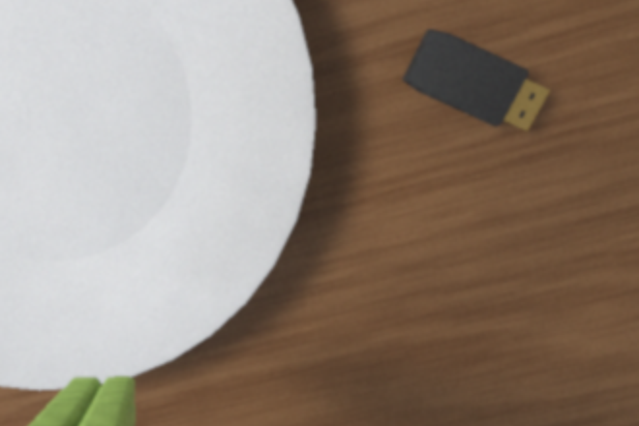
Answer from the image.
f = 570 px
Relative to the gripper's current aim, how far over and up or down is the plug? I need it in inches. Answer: Right by 4.1 inches, then up by 3.1 inches
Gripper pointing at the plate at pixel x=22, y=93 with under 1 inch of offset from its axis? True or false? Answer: False
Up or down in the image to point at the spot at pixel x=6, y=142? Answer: Up
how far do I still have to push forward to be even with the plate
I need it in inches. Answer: 2.3 inches
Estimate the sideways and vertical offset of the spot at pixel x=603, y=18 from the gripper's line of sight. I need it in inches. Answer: Right by 5.7 inches, then up by 3.9 inches
